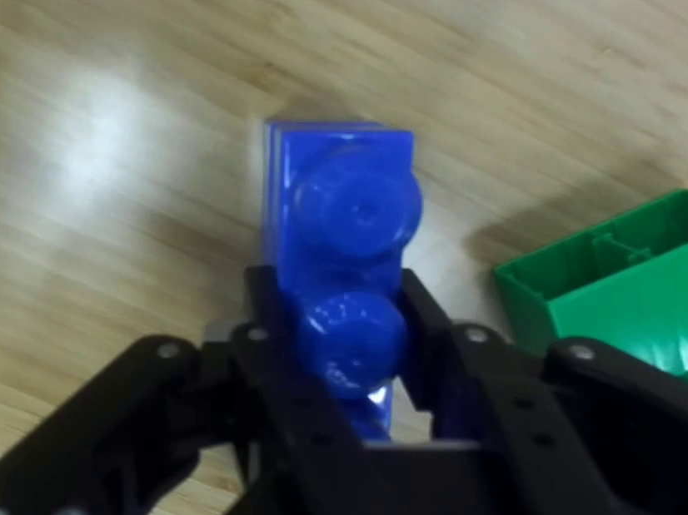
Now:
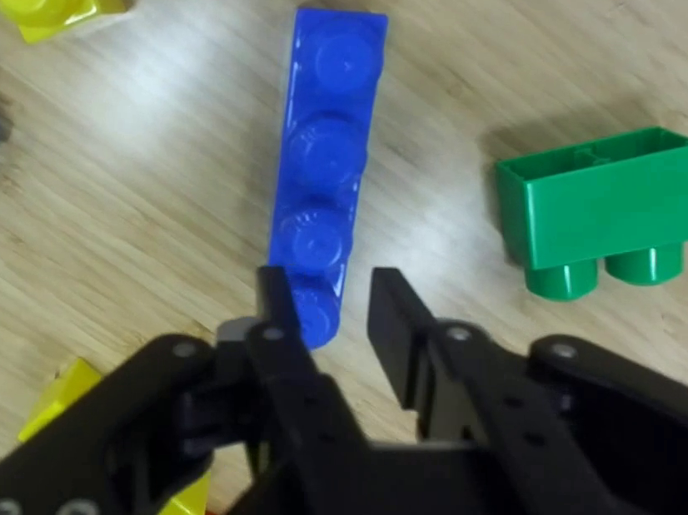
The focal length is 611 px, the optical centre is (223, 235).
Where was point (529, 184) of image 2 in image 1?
[551, 304]
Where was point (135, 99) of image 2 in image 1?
[1, 273]
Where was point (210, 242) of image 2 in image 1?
hidden
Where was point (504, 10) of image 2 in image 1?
[461, 79]
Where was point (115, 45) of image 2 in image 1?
out of view
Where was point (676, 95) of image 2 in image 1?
out of view
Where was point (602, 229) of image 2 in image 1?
[662, 345]
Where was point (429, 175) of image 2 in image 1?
hidden
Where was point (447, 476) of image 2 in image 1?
on the gripper
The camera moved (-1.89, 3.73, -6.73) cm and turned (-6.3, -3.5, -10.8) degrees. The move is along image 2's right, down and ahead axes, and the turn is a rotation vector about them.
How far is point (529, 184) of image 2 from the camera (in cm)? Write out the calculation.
Match in image 1: (551, 304)
Lens distortion: small
With the camera's turn undone = (551, 304) rotated by (6.3, 3.5, 10.8) degrees = (583, 303)
Disparity in y = 303 - 184 = 119 px
Pixels from centre = 303 - 235 = 68 px
Depth = (focal length * move down - pixels from centre * move ahead) / disparity = (611 * 3.73 - 68 * (-6.73)) / 119 = (2279.03 - (-457.64)) / 119 = 2736.67 / 119 = 23.0 cm
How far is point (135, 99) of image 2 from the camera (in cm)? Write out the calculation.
Match in image 1: (1, 273)
Lens distortion: small
With the camera's turn undone = (1, 273) rotated by (6.3, 3.5, 10.8) degrees = (45, 168)
Disparity in x = 45 - 135 = -90 px
Pixels from centre = 45 - 223 = -178 px
Depth = (focal length * move right - pixels from centre * move ahead) / disparity = (611 * (-1.89) - (-178) * (-6.73)) / (-90) = (-1154.79 - 1197.94) / (-90) = -2352.73 / (-90) = 26.1 cm
